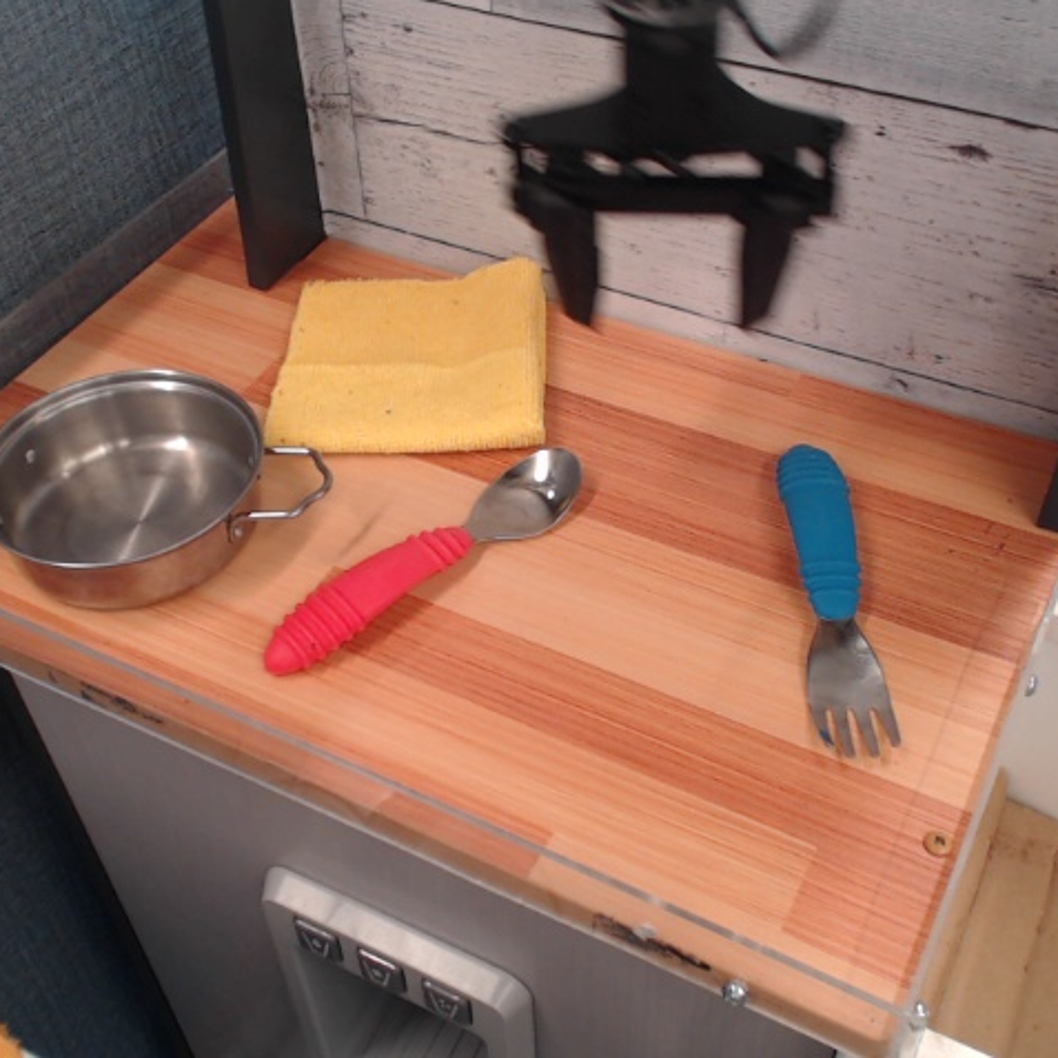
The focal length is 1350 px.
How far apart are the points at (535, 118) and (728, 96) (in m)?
0.06
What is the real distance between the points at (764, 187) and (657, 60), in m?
0.06
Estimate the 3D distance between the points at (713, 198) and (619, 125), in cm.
4.0
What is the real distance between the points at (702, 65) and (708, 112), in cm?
1.5
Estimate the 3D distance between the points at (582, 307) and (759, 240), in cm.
6.3
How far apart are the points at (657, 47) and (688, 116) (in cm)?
2.3
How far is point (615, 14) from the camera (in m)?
0.36
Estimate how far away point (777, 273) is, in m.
0.42
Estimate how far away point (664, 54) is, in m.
0.37
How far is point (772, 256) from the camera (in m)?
0.41
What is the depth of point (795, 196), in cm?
39.9
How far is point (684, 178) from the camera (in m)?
0.41
